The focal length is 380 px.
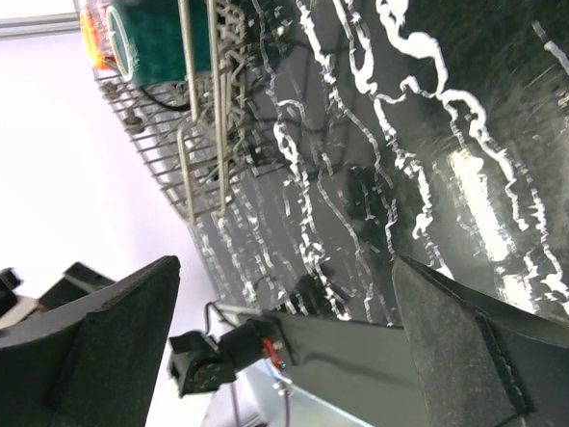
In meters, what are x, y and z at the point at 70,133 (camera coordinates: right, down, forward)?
(-0.477, -0.178, 0.842)

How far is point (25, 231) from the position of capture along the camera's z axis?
777 mm

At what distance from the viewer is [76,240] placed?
31.97 inches

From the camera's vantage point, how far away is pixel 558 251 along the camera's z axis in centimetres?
17.4

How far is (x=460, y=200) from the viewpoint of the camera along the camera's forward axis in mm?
212

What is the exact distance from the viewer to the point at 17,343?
6.9cm

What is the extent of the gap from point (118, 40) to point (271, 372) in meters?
0.553

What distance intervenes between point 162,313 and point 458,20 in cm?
18.6

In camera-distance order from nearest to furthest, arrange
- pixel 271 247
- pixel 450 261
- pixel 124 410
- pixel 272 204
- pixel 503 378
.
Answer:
pixel 503 378 → pixel 124 410 → pixel 450 261 → pixel 272 204 → pixel 271 247

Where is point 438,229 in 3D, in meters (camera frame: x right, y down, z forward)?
(0.096, 0.010, 0.233)

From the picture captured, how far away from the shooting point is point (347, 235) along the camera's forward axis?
323 mm

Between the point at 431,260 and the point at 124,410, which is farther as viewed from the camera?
the point at 431,260

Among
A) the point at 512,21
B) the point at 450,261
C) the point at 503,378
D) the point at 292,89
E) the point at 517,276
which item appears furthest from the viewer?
the point at 292,89

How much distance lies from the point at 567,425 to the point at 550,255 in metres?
0.145

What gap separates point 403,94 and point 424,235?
9.0 centimetres

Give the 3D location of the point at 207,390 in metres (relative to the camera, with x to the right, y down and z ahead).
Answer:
(-0.113, 0.260, 0.550)

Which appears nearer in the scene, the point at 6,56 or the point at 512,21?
the point at 512,21

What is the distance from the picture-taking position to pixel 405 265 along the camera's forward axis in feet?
0.449

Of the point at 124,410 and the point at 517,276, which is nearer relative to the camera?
the point at 124,410

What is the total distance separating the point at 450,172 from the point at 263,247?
318 mm

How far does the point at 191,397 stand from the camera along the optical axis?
54.4cm

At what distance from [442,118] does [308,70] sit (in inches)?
4.90

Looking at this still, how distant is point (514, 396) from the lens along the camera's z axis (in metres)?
0.070
